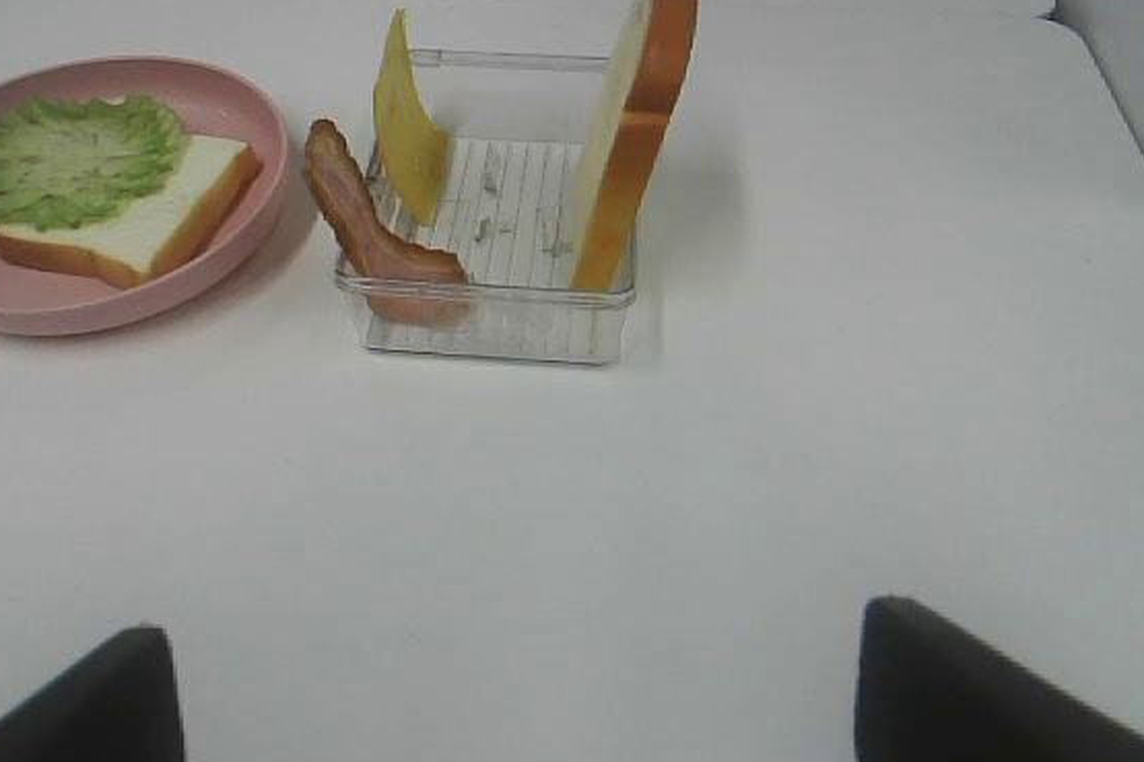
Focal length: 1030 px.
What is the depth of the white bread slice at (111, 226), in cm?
50.5
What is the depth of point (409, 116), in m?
0.540
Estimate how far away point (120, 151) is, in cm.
54.4
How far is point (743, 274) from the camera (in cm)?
51.9
